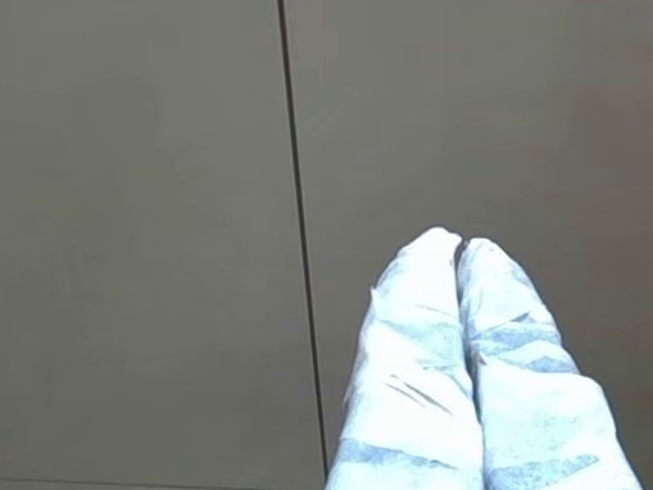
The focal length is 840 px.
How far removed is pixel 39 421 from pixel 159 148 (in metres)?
0.513

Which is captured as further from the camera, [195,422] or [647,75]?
[195,422]

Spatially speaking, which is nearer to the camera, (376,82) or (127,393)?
(376,82)

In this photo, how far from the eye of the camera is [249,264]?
93.4 cm

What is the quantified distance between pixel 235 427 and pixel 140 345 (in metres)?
0.180

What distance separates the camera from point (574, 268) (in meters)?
0.854

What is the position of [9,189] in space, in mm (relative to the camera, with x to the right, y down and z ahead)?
(-333, -57, 912)

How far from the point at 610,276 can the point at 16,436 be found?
843mm

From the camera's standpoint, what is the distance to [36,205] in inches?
36.32

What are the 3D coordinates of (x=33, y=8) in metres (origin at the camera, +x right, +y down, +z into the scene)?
(-0.259, -0.209, 0.781)

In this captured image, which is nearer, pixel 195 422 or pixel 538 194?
pixel 538 194

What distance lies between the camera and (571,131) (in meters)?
0.765

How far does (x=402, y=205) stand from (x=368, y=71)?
147 mm

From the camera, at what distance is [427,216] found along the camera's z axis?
0.825m

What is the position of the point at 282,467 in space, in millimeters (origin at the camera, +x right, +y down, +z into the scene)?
(-60, 314, 1160)

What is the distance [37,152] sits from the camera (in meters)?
0.878

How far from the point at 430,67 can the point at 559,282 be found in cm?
27.4

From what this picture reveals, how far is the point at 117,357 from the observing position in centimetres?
105.8

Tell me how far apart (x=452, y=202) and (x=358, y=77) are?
0.518ft

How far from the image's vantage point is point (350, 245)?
89.3 cm

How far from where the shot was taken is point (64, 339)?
3.443 feet
